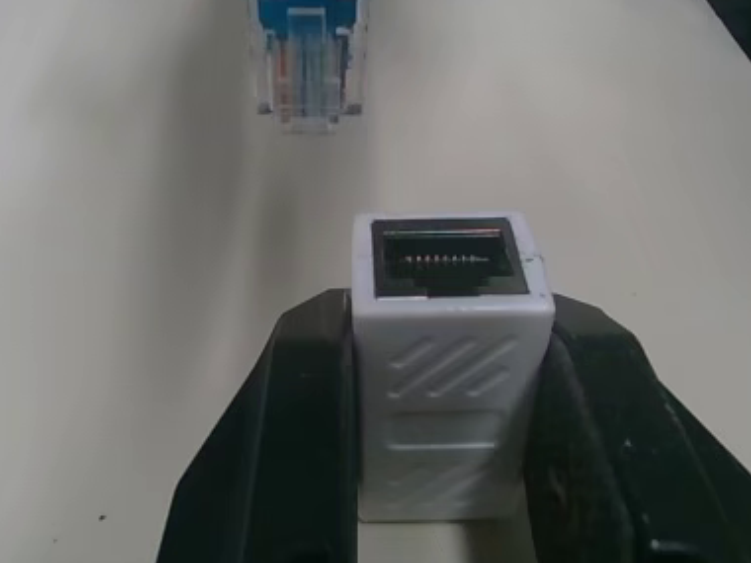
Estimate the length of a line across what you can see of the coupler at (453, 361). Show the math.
Actual size ≈ 3.7 cm
Endpoints: (453, 214), (453, 520)
Size in pixels = 520 - 214 = 306 px
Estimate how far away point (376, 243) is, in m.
0.086
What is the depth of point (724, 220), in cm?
13.8
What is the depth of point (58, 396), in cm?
10.6
